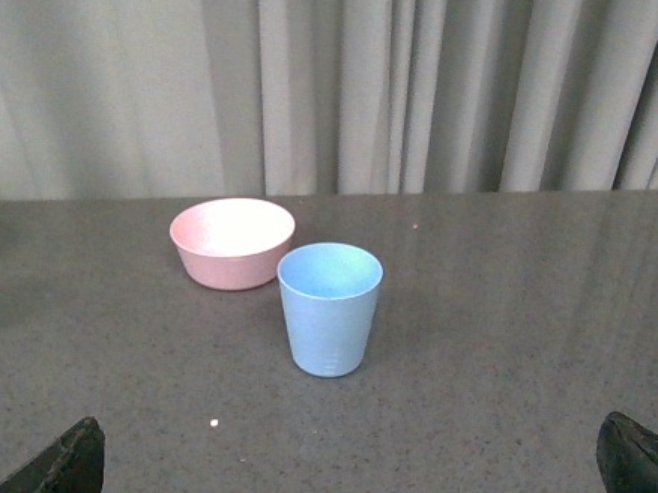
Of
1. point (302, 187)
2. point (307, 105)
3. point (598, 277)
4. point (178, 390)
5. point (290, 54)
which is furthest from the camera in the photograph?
point (302, 187)

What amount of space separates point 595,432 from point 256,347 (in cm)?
25.5

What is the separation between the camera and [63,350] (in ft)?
1.538

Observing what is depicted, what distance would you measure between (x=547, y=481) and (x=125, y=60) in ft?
1.881

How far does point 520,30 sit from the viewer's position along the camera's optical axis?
27.32 inches

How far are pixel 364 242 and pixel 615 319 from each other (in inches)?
9.76

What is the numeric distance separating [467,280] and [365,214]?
0.545ft

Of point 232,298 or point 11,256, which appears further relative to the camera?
point 11,256

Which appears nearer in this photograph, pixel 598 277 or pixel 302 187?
pixel 598 277

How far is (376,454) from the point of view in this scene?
383mm

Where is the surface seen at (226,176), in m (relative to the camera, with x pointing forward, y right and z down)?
(0.723, -0.124, -0.083)

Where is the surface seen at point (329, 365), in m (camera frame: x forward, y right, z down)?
(0.443, 0.000, 0.090)

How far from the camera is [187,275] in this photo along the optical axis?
572 mm

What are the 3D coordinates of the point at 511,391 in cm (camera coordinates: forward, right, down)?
(44.0, 13.4, 10.7)

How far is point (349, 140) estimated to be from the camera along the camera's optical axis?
714 millimetres

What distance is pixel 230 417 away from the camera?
0.409 metres

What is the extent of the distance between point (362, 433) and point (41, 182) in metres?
0.529

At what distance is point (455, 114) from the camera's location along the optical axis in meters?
0.721

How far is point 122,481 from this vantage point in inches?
14.04

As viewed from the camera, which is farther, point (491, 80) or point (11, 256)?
point (491, 80)

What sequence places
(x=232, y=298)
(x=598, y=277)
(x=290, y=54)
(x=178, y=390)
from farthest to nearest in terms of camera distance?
(x=290, y=54), (x=598, y=277), (x=232, y=298), (x=178, y=390)

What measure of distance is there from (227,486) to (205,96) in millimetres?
450

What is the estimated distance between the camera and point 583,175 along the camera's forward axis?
757mm
